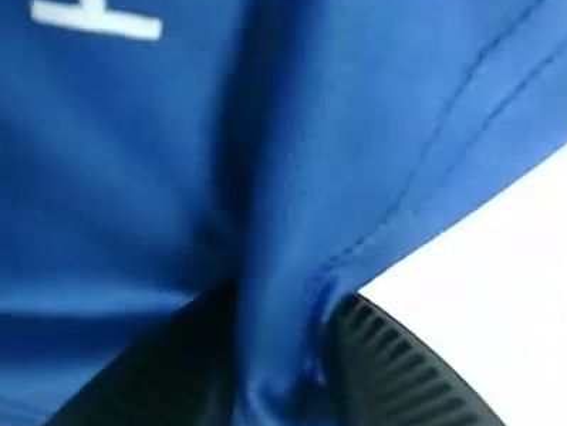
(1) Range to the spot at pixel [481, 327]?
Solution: 4.8 in
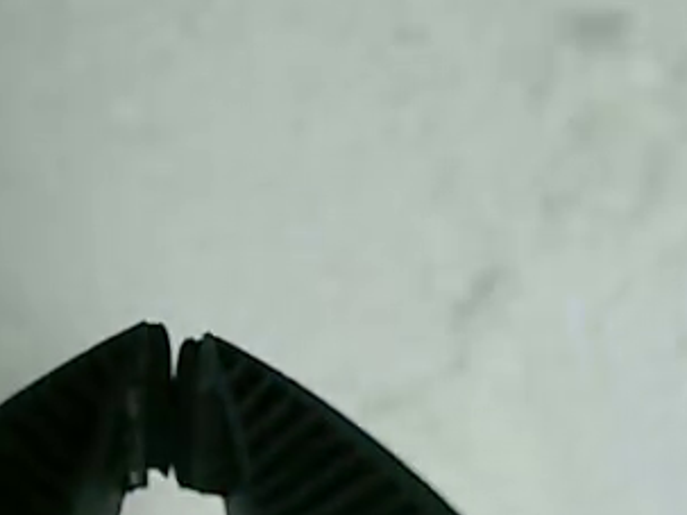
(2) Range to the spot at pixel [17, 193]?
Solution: 8.4 in
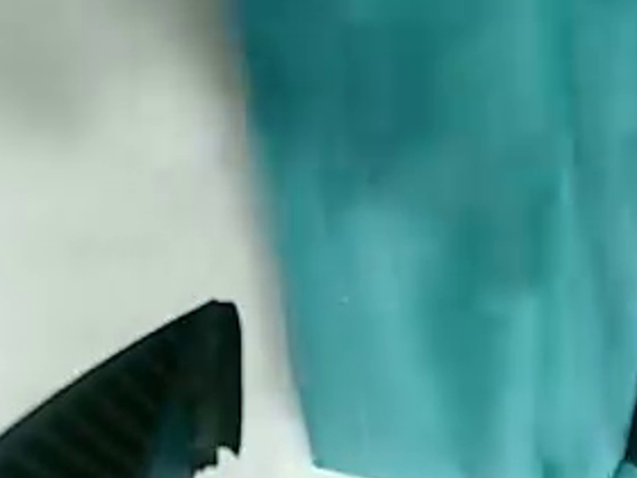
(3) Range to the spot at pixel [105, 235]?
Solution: 5.8 in
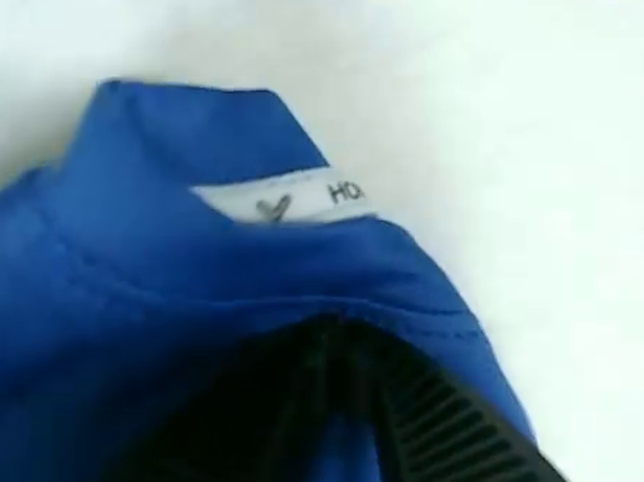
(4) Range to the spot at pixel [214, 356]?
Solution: 5.4 in
